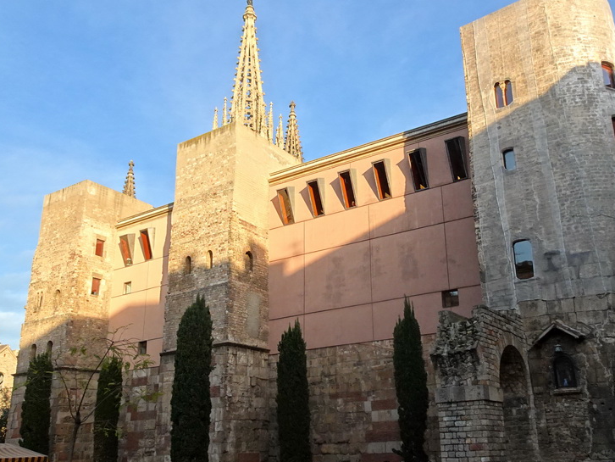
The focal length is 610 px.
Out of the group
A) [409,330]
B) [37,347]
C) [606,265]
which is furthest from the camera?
[37,347]

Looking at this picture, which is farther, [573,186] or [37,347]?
[37,347]

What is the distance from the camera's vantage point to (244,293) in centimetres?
2363

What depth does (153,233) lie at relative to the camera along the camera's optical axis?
28829mm

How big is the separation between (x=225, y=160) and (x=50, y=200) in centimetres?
1175

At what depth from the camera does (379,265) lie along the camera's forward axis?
22115 millimetres

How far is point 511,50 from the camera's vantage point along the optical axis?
1988 cm

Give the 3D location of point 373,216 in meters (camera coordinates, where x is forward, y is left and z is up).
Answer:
(22.91, -2.48, 0.54)

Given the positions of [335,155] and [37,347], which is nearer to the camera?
[335,155]

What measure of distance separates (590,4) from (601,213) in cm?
730

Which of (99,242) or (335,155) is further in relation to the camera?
(99,242)

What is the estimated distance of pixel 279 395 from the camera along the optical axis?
70.7ft

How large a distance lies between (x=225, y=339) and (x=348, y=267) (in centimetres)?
521

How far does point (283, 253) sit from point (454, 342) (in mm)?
11024

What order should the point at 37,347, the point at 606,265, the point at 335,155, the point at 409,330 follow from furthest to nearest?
the point at 37,347, the point at 335,155, the point at 409,330, the point at 606,265

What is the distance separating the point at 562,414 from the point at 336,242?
10648 millimetres

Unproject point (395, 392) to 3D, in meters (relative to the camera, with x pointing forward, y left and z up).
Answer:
(20.22, -2.95, -5.44)

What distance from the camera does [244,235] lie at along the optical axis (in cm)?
2439

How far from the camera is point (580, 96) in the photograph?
18201mm

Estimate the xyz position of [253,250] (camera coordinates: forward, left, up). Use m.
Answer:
(24.73, 2.14, -0.79)

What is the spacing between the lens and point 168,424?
23.0 metres

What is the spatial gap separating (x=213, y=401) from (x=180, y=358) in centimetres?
191

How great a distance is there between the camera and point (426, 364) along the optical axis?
1967cm
